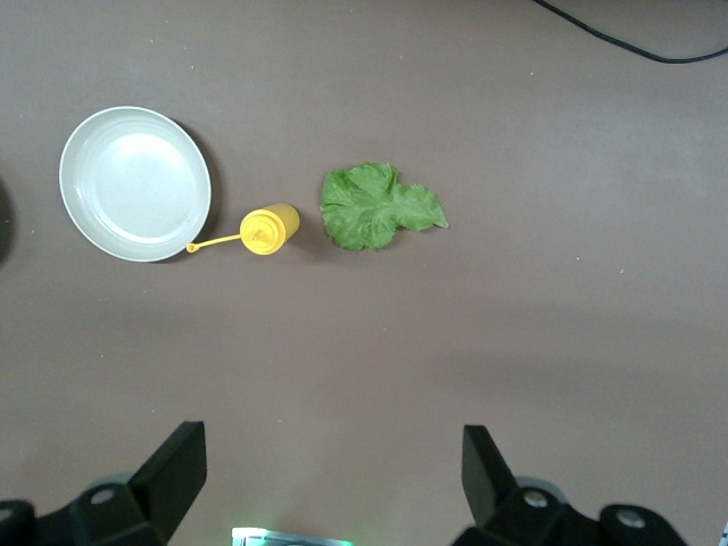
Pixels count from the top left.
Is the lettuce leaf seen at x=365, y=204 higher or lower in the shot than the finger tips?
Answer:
The lettuce leaf seen at x=365, y=204 is higher in the shot.
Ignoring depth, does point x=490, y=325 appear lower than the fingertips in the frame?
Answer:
No.
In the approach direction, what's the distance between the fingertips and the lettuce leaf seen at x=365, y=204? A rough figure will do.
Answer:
About 0.43 meters along the axis.
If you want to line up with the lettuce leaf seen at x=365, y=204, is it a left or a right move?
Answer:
Easy: right.
